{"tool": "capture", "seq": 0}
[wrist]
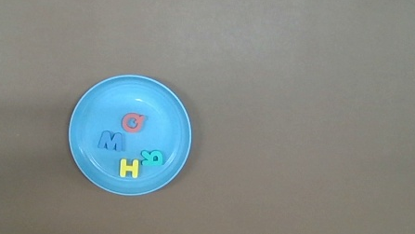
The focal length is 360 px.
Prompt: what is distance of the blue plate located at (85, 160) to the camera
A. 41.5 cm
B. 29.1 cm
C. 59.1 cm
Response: C.

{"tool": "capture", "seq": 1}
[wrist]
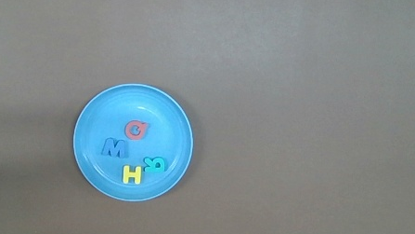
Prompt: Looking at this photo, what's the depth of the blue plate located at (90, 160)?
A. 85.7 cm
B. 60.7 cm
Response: B.

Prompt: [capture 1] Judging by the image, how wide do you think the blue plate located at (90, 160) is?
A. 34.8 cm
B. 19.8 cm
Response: B.

